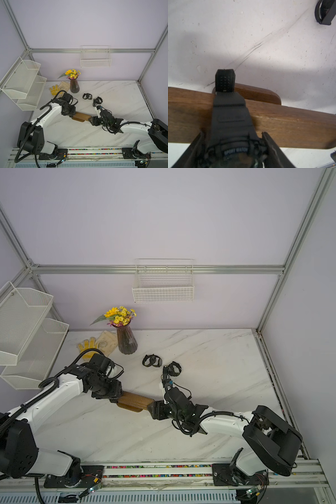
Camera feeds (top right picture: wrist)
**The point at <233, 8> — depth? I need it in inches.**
5.7 inches

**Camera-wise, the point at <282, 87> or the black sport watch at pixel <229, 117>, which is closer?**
the black sport watch at pixel <229, 117>

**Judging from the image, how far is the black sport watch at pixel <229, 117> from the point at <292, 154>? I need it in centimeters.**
27.3 centimeters

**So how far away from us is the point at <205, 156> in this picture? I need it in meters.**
0.056 meters

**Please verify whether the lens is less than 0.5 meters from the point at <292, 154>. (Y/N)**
Y

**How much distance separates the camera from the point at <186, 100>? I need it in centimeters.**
7.3 centimeters

